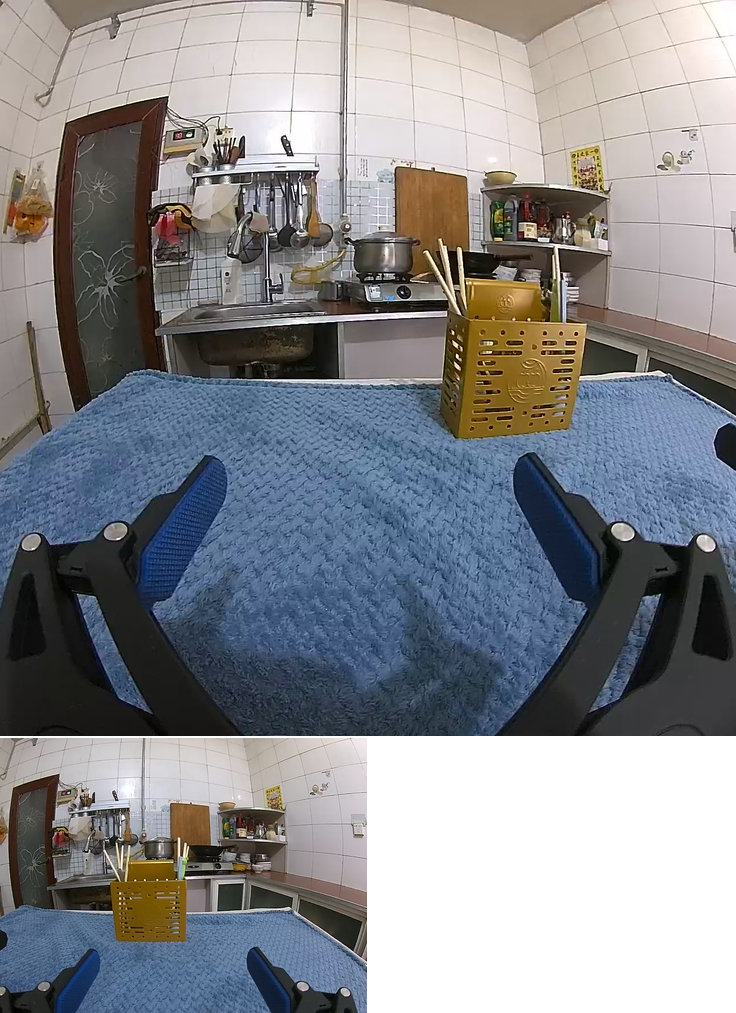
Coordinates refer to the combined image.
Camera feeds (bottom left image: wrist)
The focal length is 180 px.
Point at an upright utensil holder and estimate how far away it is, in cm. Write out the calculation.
Pixel: (149, 911)
Edges: (112, 911), (186, 911)
Apparent size = 186 - 112 = 74 px
True size ≈ 15.1 cm
Distance from the camera = focal length · true size / apparent size = 180 · 15.1 / 74 = 36.7 cm
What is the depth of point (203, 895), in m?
1.399
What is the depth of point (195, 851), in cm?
151.2
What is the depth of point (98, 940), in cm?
37.0
